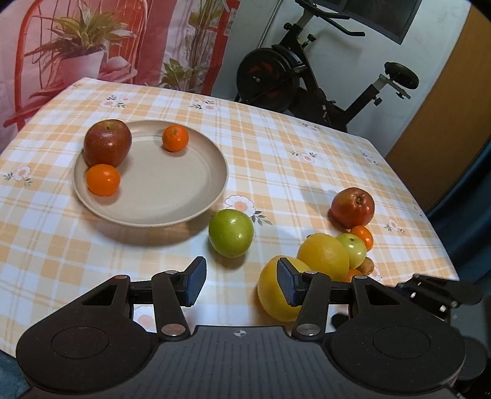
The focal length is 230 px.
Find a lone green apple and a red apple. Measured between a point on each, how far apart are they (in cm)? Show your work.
Lone green apple: at (231, 232), depth: about 21.3 cm
Red apple: at (107, 142), depth: about 22.3 cm
Offset across the image: about 17.2 cm
Depth offset = 22.3 - 21.3 = 1.0 cm
Straight-line distance = sqrt(offset across the image^2 + depth offset^2) = sqrt(17.2^2 + 1.0^2) = 17.2 cm
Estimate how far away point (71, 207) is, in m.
0.212
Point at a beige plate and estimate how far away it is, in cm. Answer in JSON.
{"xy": [196, 190], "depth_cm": 28.2}
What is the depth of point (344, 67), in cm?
119.2
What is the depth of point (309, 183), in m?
0.375
